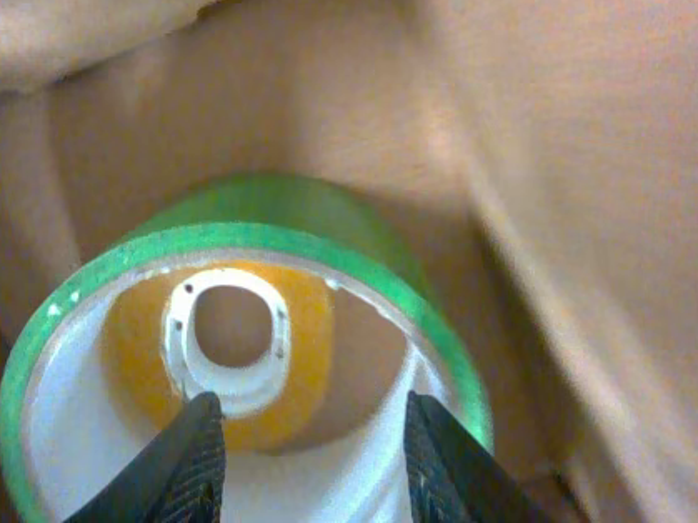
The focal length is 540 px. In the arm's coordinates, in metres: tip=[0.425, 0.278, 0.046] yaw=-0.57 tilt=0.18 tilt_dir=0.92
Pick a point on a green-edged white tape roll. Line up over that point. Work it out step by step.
Green-edged white tape roll: pixel (282, 220)
Going straight down, the gripper lands at: (314, 323)
Error right in the picture: about -0.006 m
Error up in the picture: about 0.034 m
Picture right, in the arm's axes = (cos(yaw), sin(yaw)) = (cos(-0.57), sin(-0.57)) = (0.842, -0.540)
Picture up, in the arm's axes = (-sin(yaw), cos(yaw)) = (0.540, 0.842)
Move = error right * picture right + error up * picture up = -0.006 * (0.842, -0.540) + 0.034 * (0.540, 0.842) = (0.013, 0.032) m
Target = tip + move = (0.425, 0.278) + (0.013, 0.032) = (0.438, 0.310) m
Length of the move = sqrt(0.013^2 + 0.032^2) = 0.035 m
Already lined up (within 0.02 m)? 0.035 >= 0.02, so no
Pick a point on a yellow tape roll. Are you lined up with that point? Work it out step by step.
Yellow tape roll: pixel (257, 432)
Going straight down, the gripper lands at: (314, 323)
Error right in the picture: about -0.016 m
Error up in the picture: about -0.033 m
Picture right, in the arm's axes = (cos(yaw), sin(yaw)) = (cos(-0.57), sin(-0.57)) = (0.842, -0.540)
Picture up, in the arm's axes = (-sin(yaw), cos(yaw)) = (0.540, 0.842)
Move = error right * picture right + error up * picture up = -0.016 * (0.842, -0.540) + (-0.033) * (0.540, 0.842) = (-0.031, -0.019) m
Target = tip + move = (0.425, 0.278) + (-0.031, -0.019) = (0.394, 0.259) m
Length of the move = sqrt((-0.031)^2 + (-0.019)^2) = 0.036 m
Lined up (within 0.02 m)? 0.036 >= 0.02, so no
